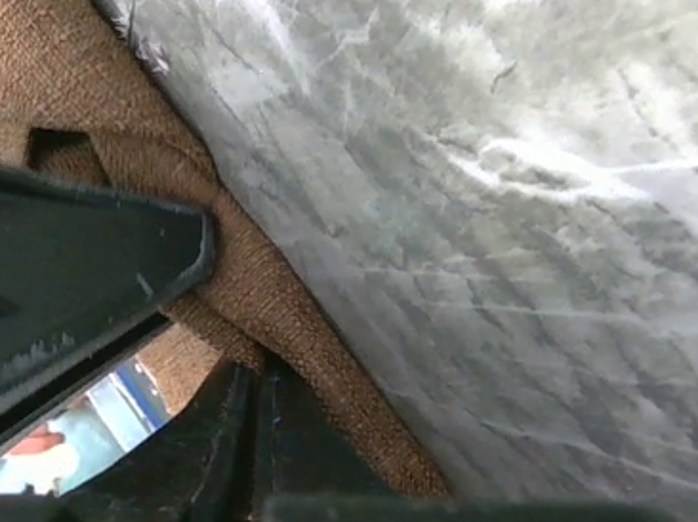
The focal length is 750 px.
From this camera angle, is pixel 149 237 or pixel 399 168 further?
pixel 149 237

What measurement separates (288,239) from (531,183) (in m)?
0.06

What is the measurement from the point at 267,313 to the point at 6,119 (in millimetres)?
60

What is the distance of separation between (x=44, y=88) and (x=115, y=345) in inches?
1.83

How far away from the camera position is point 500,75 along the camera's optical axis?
6.6 centimetres

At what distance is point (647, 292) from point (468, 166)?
21 mm

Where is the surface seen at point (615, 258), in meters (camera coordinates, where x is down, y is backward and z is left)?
(0.000, -0.067, -0.023)

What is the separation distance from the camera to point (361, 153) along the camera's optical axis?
91 mm

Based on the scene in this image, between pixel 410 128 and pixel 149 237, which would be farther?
pixel 149 237

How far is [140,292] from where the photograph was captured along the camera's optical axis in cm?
11.7

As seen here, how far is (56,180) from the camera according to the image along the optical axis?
4.69 inches

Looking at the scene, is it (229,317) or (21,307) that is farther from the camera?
(229,317)

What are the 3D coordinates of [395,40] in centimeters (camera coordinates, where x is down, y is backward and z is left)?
(-2.2, -7.4, -0.4)

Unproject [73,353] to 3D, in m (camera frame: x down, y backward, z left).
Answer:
(0.014, -0.110, 0.042)

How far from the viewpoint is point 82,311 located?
0.11 m

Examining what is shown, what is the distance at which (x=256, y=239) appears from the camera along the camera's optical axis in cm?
12.8

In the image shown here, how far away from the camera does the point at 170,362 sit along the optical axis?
16.6cm

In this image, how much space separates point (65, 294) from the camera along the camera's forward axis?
11.3 centimetres

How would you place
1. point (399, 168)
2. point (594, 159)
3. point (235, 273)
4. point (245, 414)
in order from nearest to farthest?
point (594, 159) → point (399, 168) → point (245, 414) → point (235, 273)

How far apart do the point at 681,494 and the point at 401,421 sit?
0.182 ft

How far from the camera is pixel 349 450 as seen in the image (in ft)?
0.30

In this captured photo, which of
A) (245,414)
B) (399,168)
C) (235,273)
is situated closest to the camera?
(399,168)

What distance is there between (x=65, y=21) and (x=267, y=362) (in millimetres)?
68
